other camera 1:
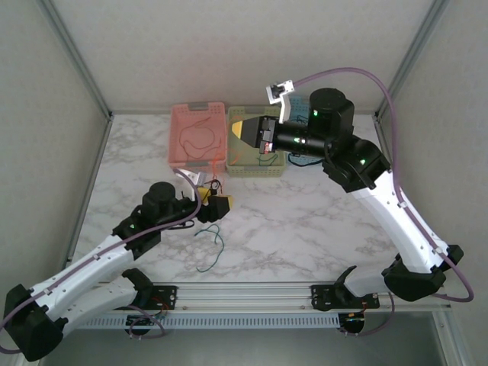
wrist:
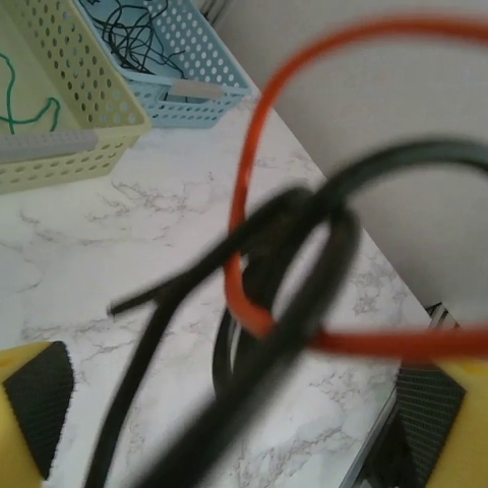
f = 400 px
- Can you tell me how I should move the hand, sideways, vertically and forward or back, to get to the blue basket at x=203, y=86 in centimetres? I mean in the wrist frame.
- 4.1 cm to the left; 0.8 cm up; 41.0 cm forward
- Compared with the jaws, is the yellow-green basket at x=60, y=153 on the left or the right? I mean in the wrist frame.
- Left
